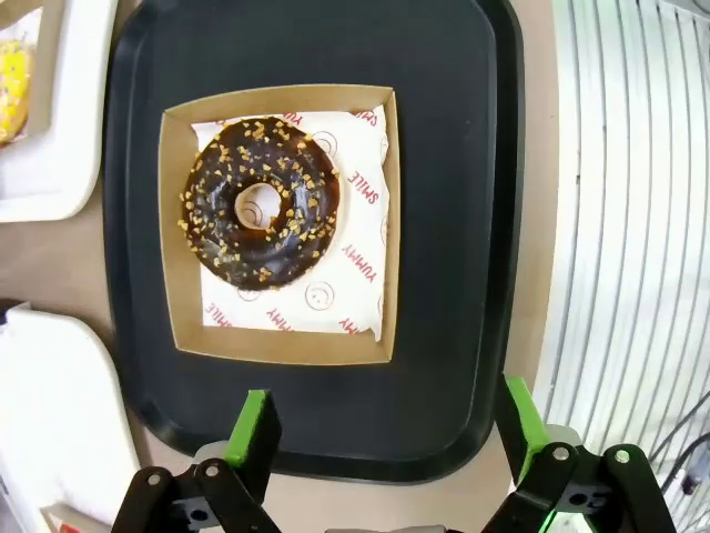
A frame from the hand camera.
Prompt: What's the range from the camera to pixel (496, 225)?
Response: 22.1 centimeters

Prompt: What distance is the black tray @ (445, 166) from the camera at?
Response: 22.0 centimeters

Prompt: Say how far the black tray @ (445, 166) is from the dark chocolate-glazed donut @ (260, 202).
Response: 10.6 centimeters

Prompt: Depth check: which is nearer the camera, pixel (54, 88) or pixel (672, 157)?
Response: Pixel (54, 88)

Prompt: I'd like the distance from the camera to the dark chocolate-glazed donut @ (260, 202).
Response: 21.3 centimeters

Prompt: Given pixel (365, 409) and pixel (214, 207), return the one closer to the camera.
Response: Pixel (214, 207)

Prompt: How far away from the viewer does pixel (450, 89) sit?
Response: 21.1 centimeters

